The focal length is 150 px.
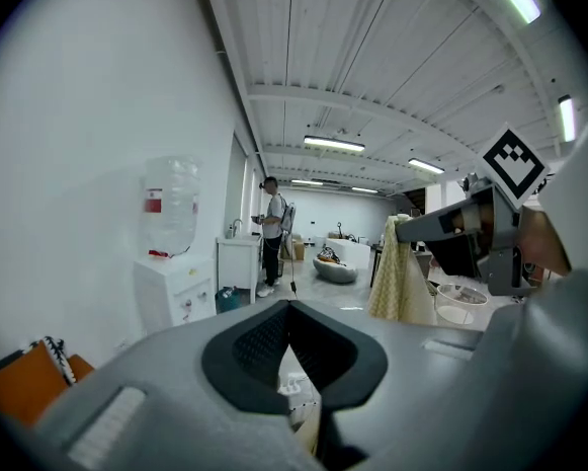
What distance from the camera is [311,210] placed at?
16.297 feet

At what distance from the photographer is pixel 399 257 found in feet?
0.569

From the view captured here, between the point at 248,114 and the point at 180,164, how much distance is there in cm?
210.5

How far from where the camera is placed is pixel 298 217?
198.06 inches

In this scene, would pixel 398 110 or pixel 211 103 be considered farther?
pixel 398 110

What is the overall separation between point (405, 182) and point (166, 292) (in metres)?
6.144

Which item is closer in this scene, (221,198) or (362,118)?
(221,198)

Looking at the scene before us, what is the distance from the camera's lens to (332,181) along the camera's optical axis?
4.667m

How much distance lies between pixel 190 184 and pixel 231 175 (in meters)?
2.081

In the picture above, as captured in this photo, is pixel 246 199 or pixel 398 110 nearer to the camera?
pixel 398 110

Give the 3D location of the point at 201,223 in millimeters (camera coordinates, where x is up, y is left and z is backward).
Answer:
(109, 873, -1309)

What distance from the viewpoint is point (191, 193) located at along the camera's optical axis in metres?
0.605

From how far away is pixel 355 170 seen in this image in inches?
170.63

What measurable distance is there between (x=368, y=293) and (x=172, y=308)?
2.556 metres

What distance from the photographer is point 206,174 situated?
130.1 cm

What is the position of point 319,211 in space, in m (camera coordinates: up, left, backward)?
(0.801, -0.839, -4.971)

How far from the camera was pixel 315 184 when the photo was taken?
4.832 metres

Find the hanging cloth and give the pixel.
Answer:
(397, 280)
